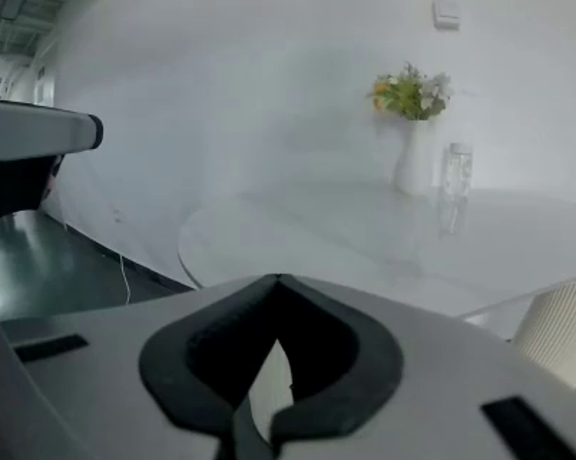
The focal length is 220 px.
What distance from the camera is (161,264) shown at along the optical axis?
122.2cm

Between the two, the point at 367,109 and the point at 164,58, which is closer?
the point at 367,109

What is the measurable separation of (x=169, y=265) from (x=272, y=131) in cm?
97.6

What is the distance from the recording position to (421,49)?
0.470 metres

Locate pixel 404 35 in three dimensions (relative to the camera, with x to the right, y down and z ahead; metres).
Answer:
(0.395, -0.601, 0.465)

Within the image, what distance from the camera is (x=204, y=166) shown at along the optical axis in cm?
87.6

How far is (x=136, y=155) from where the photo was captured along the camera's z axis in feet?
3.252

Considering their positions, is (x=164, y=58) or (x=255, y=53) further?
(x=164, y=58)

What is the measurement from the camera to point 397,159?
25.33 inches

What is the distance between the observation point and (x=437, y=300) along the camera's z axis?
0.205 meters

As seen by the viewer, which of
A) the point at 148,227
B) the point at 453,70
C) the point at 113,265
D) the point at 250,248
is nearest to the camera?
the point at 250,248

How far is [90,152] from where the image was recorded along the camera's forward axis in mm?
1145

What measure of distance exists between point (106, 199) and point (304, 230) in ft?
5.046

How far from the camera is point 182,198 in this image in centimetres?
98.1

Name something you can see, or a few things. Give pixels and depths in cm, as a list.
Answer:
- vase [411,161]: 53.3 cm

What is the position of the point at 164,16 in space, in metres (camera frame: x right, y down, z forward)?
(-0.639, -1.022, 0.644)

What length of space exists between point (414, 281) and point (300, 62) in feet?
2.423

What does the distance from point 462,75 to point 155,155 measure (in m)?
1.348
